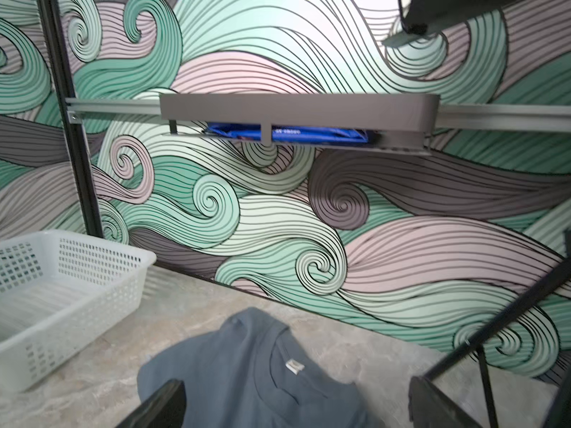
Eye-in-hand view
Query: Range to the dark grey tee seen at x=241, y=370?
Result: around 13.6 inches
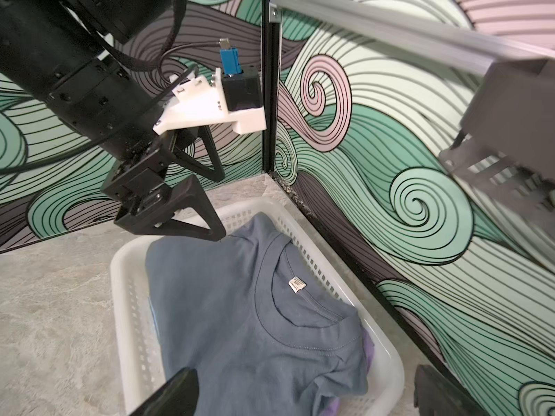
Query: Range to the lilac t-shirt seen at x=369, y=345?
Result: around 13.0 inches
